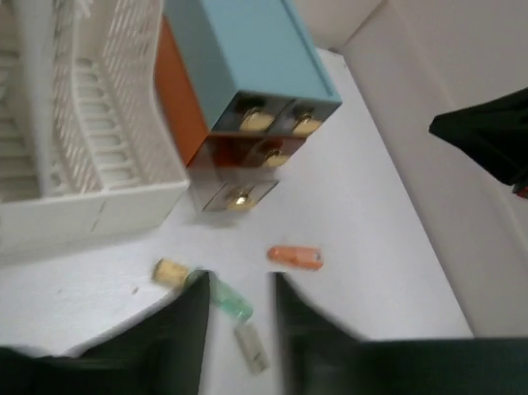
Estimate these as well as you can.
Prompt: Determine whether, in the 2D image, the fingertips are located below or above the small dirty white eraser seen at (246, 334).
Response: above

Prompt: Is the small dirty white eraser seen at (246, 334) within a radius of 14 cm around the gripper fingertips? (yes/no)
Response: no

